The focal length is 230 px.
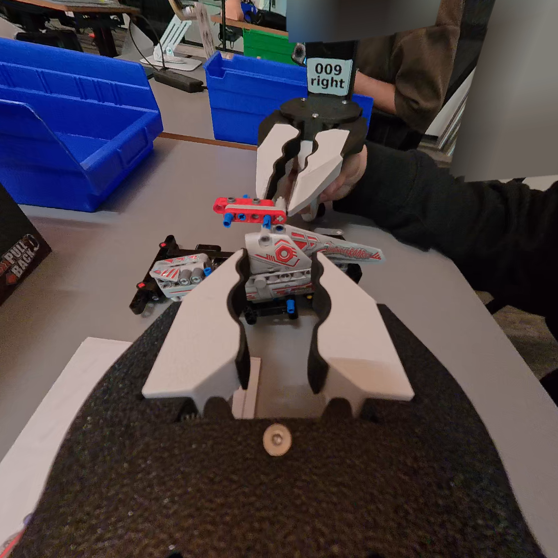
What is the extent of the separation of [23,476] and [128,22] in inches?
177.25

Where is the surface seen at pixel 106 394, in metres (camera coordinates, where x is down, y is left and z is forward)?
(0.031, 0.046, 0.062)

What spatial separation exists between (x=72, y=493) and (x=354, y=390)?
0.212ft

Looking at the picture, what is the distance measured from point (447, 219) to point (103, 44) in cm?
399.0

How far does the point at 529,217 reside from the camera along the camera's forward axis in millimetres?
265

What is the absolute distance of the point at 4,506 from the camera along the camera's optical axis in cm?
11.3

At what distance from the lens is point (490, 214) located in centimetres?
26.8

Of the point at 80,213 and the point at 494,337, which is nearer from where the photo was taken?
the point at 494,337

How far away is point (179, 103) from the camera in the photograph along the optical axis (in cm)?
55.3

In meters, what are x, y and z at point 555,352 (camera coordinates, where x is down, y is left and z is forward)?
(0.362, -1.360, 1.150)

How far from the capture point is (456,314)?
235mm

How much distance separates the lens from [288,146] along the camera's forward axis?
192mm

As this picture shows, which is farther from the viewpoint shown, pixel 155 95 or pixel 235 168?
pixel 155 95

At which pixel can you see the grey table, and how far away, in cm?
(90, 308), 18.5 cm

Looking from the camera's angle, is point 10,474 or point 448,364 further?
point 448,364

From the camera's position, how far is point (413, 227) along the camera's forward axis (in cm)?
28.8

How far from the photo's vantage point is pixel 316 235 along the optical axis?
0.147 m

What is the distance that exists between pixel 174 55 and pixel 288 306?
1158 mm
